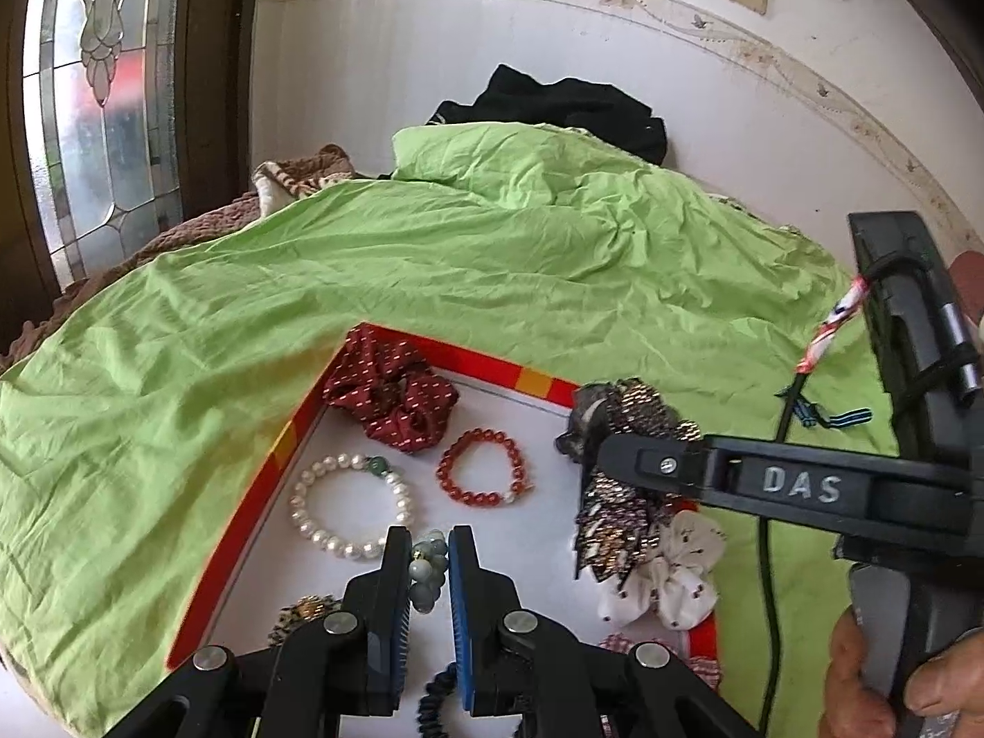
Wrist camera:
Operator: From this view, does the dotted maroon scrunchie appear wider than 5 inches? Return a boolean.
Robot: false
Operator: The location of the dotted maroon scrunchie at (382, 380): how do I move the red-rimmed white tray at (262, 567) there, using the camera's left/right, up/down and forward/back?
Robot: right 2.2 inches, up 4.0 inches, forward 2.9 inches
